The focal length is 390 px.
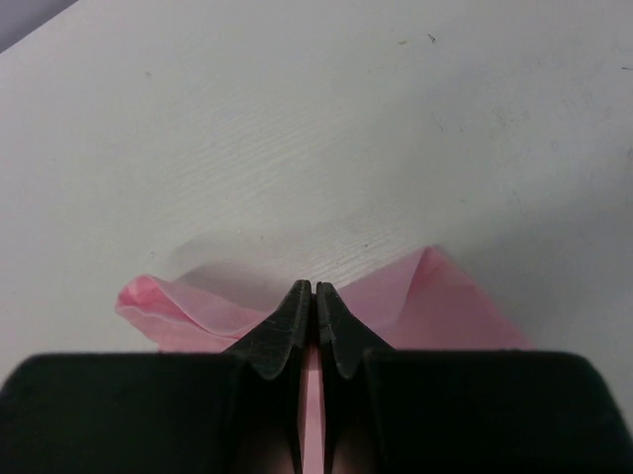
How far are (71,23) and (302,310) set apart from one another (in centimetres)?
31.1

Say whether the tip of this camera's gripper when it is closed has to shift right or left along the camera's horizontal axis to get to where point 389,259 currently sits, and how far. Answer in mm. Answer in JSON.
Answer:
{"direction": "right", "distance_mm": 46}

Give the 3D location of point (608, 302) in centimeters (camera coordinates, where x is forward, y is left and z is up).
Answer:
(19.2, -14.9, -3.1)

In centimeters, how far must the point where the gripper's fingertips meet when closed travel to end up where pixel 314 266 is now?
8.1

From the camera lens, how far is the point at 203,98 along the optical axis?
256 mm

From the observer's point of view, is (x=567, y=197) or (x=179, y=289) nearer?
(x=567, y=197)

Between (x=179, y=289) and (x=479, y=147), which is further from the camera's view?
(x=179, y=289)

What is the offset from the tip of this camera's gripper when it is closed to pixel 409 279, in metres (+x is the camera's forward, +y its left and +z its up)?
(0.066, -0.057, -0.004)

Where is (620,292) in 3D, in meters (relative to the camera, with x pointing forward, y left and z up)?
(0.191, -0.154, -0.026)

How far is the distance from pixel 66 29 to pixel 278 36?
0.561ft

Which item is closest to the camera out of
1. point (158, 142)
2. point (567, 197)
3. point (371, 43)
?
point (567, 197)

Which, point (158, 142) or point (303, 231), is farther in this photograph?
point (158, 142)

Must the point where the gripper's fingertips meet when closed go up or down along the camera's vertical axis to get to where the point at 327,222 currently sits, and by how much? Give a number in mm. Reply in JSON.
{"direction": "up", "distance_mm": 29}

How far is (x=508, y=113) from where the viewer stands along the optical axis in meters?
0.210

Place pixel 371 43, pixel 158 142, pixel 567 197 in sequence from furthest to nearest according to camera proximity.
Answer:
pixel 158 142
pixel 371 43
pixel 567 197

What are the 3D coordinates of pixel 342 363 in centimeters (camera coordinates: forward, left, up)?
(7.1, -0.5, -2.3)

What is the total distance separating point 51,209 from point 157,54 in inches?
5.35

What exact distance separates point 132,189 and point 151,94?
0.221ft

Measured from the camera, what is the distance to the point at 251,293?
239 millimetres

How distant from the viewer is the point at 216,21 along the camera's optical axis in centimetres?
25.8

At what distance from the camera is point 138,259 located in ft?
0.853

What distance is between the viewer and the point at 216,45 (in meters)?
0.257

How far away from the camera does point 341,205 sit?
229 millimetres

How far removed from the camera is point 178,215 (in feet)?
0.836

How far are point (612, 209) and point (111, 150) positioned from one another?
30.8 centimetres

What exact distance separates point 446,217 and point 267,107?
12.9 centimetres

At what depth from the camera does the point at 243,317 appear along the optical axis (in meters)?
0.241
